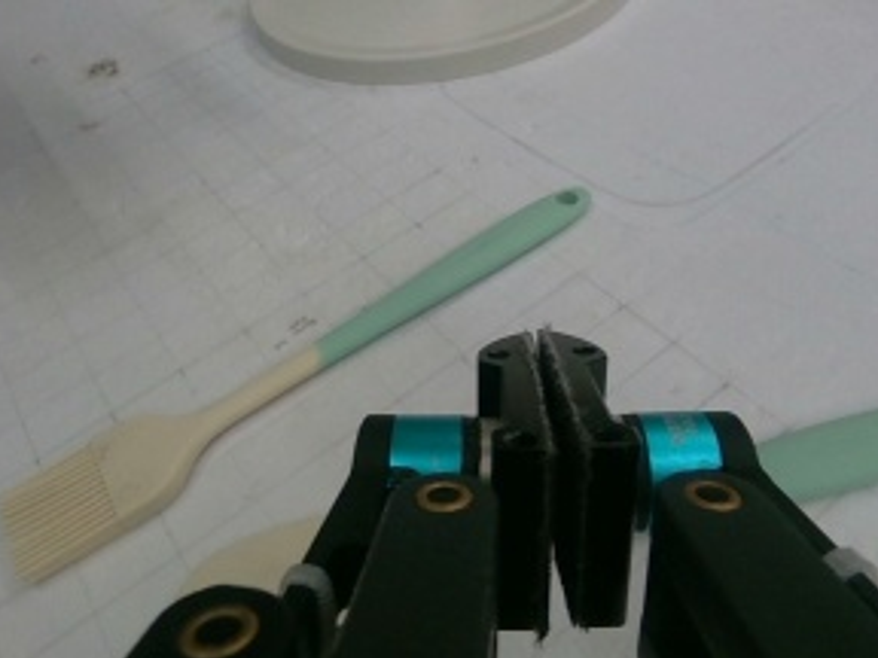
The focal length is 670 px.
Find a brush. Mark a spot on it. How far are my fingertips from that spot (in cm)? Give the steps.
Where the fingertips would meet: pixel (519, 403), depth ~ 11.2 cm
Brush: pixel (117, 479), depth ~ 18.1 cm
Ahead = object depth - fingertip depth = 18.1 - 11.2 = 6.9 cm
Right of the fingertips ~ -10.5 cm
Down from the fingertips ~ 2.5 cm
Total distance = sqrt(ahead**2 + right**2 + down**2) = sqrt(6.9**2 + (-10.5)**2 + 2.5**2) = 12.8 cm
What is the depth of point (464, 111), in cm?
27.6
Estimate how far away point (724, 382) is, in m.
0.18
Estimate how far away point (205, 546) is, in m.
0.17
